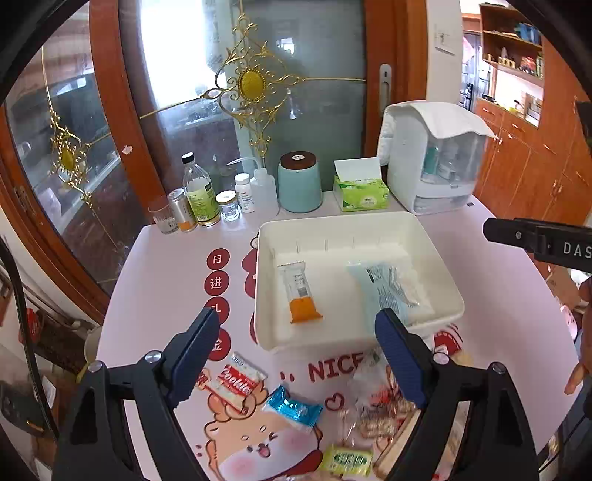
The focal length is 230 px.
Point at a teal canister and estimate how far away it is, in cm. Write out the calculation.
Position in the image: (300, 183)
Endpoints: (278, 185), (320, 179)
Size in pixels = √((320 - 278)² + (185 - 179)²) = 42 px
True size ≈ 10.2 cm
Depth = focal length · true size / size in pixels = 230 · 10.2 / 42 = 55.9 cm
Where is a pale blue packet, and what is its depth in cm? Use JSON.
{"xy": [389, 289], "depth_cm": 34.8}
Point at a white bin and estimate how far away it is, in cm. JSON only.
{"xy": [355, 226], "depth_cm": 43.8}
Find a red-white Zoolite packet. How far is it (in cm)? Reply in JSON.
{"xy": [231, 381], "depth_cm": 28.9}
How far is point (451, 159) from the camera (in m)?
0.434
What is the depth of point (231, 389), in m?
0.281
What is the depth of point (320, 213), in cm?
57.1
